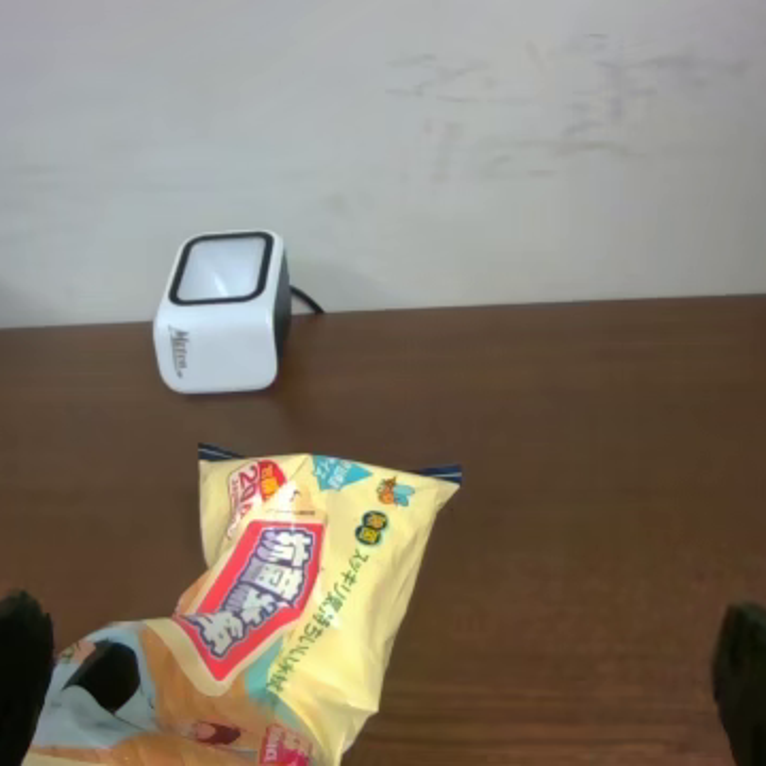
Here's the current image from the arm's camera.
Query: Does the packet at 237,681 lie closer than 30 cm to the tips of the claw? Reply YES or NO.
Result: YES
